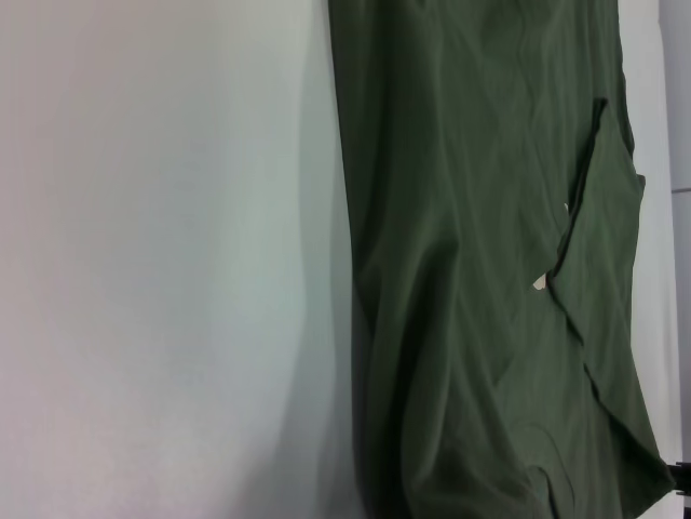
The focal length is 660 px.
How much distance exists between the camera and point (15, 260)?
11.4cm

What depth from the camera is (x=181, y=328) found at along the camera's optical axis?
0.143m

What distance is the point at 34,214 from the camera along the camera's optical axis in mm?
117

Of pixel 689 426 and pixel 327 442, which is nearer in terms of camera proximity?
pixel 327 442

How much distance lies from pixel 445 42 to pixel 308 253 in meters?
0.121

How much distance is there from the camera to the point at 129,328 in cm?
13.2

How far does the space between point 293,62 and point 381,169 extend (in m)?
0.044

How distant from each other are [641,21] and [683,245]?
286 millimetres

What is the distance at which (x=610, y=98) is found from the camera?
0.469 meters

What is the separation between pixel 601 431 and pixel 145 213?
0.389m

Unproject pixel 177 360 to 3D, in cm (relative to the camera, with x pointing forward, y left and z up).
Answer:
(14.2, 3.5, -2.1)

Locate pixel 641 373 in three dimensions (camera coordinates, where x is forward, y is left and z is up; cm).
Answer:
(57.5, -26.3, -9.5)

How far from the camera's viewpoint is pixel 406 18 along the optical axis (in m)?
0.206

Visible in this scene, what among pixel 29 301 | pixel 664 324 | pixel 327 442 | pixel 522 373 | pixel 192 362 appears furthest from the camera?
pixel 664 324

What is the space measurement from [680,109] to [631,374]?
49.3cm

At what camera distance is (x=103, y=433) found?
126 mm

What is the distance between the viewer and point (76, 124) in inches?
4.92

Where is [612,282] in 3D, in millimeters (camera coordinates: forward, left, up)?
(449, -186, -13)

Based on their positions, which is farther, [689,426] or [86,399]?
[689,426]

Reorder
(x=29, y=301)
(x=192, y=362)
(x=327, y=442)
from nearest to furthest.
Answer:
(x=29, y=301)
(x=192, y=362)
(x=327, y=442)

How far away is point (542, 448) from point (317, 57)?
0.235 m

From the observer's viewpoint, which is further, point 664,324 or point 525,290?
point 664,324

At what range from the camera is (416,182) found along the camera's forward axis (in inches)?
8.18
